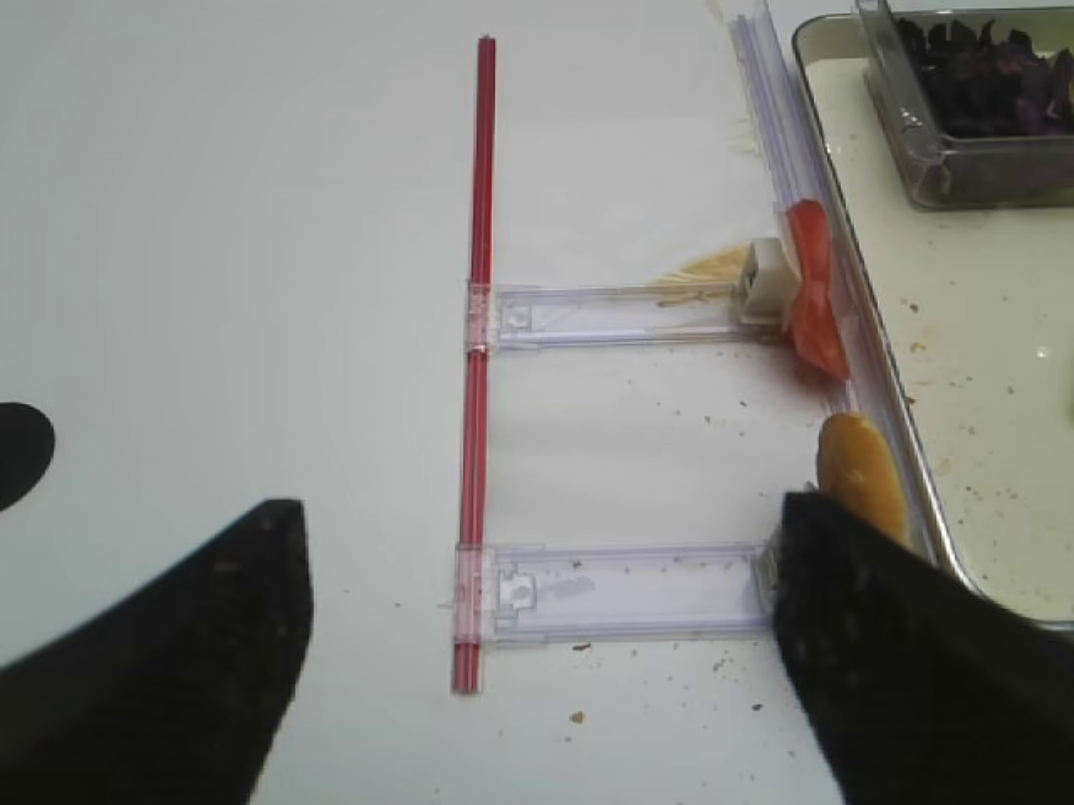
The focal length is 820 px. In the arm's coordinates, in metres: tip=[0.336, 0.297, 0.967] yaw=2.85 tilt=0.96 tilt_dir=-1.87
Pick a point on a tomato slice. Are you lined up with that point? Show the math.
Tomato slice: at (818, 311)
Going straight down, the gripper lands at: (534, 769)
Gap right in the picture ≈ 0.121 m
Gap up in the picture ≈ 0.169 m
Picture right, in the arm's axes = (cos(yaw), sin(yaw)) = (cos(2.85), sin(2.85)) = (-0.958, 0.287)
Picture up, in the arm's axes = (-sin(yaw), cos(yaw)) = (-0.287, -0.958)
Move = gap right × picture right + gap up × picture up = 0.121 × (-0.958, 0.287) + 0.169 × (-0.287, -0.958) = (-0.164, -0.127) m
Target = tip + move = (0.336, 0.297) + (-0.164, -0.127) = (0.172, 0.170) m
Distance to move = √((-0.164)² + (-0.127)²) = 0.207 m
Lined up (within 0.02 m)? 0.207 ≥ 0.02, so no
